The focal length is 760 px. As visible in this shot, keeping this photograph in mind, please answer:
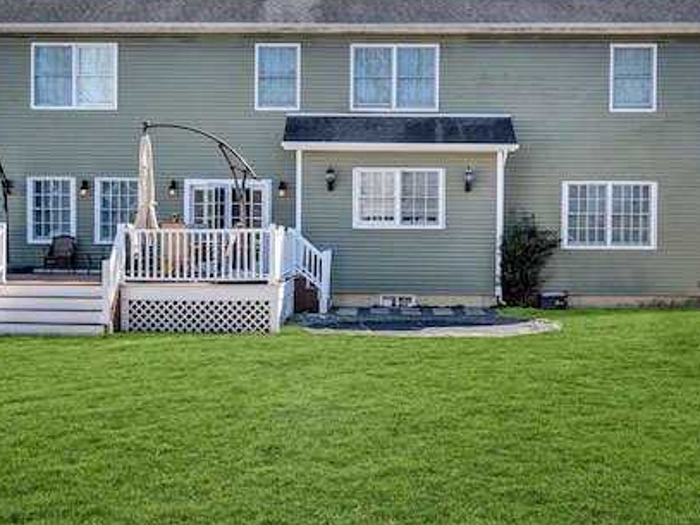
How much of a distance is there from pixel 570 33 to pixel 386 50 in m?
3.80

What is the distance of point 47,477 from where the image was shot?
15.9ft

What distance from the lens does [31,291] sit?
11.5 meters

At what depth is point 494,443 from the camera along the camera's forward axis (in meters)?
5.63

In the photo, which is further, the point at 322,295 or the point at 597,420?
the point at 322,295

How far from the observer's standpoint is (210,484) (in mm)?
4763

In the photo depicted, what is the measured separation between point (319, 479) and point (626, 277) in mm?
12549

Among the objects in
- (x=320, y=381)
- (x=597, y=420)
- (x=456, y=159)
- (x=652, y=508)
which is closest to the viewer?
(x=652, y=508)

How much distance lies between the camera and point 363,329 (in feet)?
38.3

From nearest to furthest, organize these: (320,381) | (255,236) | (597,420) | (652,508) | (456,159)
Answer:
(652,508) → (597,420) → (320,381) → (255,236) → (456,159)

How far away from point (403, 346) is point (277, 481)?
5246 millimetres

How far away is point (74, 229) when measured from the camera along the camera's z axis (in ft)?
51.5

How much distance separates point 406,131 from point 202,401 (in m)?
9.72

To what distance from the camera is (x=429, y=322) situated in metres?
12.6

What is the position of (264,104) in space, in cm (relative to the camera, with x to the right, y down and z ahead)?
(-180, -331, 1586)

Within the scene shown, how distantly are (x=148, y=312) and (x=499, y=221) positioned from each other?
7372mm

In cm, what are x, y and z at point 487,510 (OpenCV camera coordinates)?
(80, 144, 441)

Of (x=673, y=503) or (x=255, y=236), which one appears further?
(x=255, y=236)

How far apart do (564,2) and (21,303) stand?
12.6 meters

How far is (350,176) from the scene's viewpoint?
15433mm

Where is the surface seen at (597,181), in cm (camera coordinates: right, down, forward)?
(515, -168, 1586)

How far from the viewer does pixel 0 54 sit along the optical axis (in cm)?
1577

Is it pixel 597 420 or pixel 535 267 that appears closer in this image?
pixel 597 420
